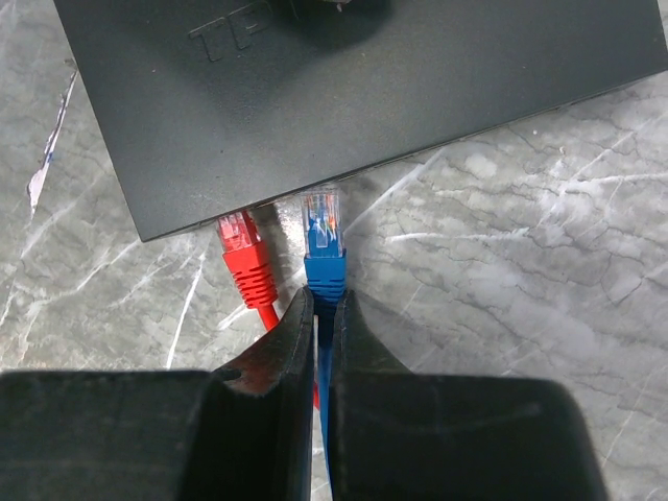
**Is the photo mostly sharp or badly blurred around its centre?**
Mostly sharp

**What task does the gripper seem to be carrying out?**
Plugging in or unplugging a network cable

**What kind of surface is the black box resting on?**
The black box is on a grey, marble-patterned surface.

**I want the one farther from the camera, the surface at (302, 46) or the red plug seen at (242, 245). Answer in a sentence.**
Between the surface at (302, 46) and the red plug seen at (242, 245), the more distant from the lens is the red plug seen at (242, 245).

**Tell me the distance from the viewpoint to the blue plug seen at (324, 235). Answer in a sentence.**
Relative to the camera, the blue plug seen at (324, 235) sits at a depth of 13.2 cm.

